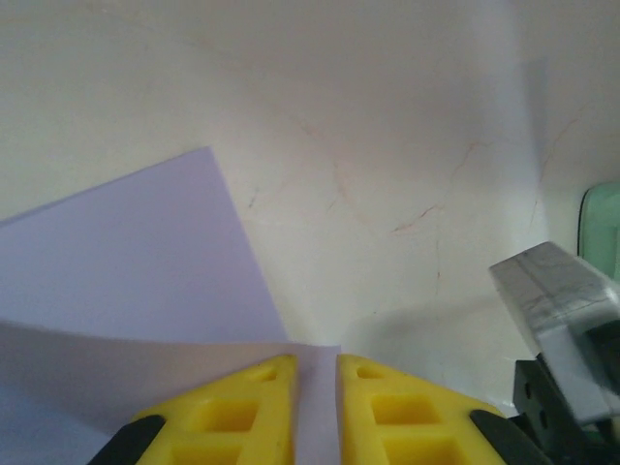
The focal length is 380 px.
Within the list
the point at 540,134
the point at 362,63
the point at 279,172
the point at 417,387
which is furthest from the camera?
the point at 540,134

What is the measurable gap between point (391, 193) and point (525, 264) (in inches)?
2.46

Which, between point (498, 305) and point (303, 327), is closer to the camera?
point (303, 327)

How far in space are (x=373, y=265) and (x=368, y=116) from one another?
0.204 feet

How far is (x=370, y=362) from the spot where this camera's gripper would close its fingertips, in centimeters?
1.6

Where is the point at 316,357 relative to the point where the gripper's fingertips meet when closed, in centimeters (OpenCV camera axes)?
(0.1, 1.2, 4.9)

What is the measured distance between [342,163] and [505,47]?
0.167 meters

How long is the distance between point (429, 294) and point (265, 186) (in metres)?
0.110

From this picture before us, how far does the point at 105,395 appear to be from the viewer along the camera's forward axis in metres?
0.095

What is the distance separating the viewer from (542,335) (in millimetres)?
101

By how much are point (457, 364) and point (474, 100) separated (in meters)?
0.150

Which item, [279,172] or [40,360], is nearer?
[40,360]

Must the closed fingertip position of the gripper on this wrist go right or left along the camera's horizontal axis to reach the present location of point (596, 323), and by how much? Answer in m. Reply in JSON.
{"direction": "right", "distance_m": 0.070}

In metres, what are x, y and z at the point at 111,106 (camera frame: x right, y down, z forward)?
(-0.050, -0.031, 0.094)

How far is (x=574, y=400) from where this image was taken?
0.105 m

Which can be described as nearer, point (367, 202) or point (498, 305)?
point (367, 202)

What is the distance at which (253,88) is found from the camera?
0.395ft

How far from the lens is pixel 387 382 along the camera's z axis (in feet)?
0.244

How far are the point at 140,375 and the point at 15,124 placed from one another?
6.7 centimetres

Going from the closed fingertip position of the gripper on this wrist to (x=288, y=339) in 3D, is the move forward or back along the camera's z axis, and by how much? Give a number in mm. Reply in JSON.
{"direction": "forward", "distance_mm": 40}

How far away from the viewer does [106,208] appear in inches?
3.71

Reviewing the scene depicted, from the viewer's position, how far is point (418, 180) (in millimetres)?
181

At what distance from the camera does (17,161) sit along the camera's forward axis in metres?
0.082

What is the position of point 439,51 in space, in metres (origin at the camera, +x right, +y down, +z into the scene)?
(0.064, -0.090, 0.188)

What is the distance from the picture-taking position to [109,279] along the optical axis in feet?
0.313

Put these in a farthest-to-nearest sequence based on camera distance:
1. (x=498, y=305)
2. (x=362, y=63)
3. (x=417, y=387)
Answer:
(x=498, y=305)
(x=362, y=63)
(x=417, y=387)

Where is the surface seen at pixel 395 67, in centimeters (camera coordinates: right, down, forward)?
(3.7, -7.2, 16.6)
